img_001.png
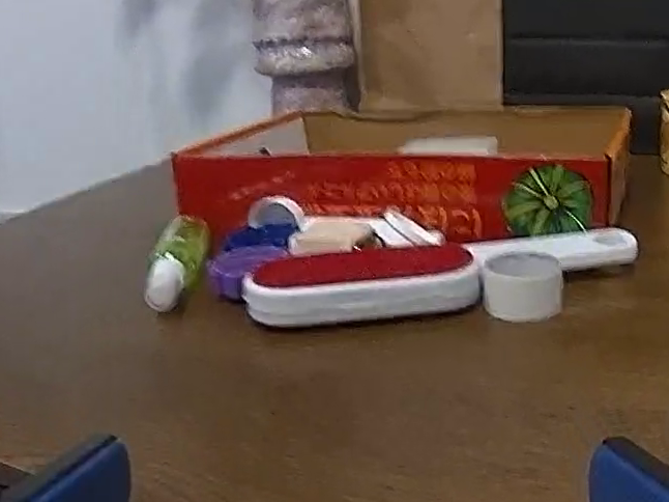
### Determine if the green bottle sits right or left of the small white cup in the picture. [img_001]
left

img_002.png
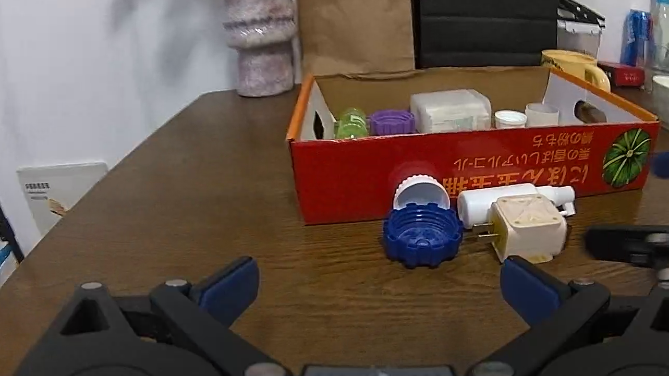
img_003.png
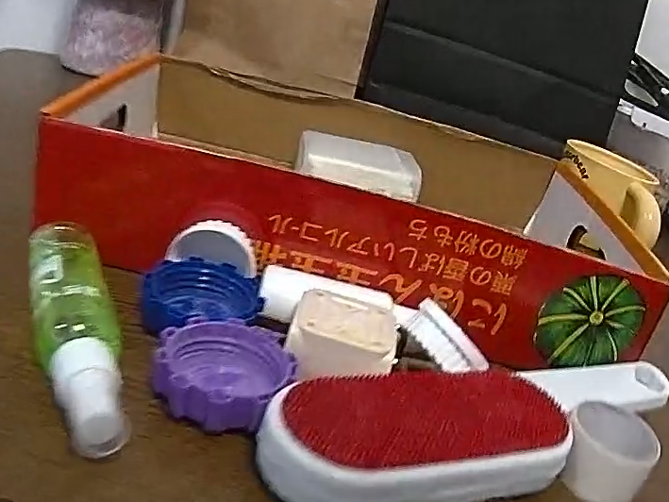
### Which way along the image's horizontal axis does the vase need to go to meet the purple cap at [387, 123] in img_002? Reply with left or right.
right

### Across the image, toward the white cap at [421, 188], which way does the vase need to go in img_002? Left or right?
right

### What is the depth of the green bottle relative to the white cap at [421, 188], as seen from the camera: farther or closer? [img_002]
farther

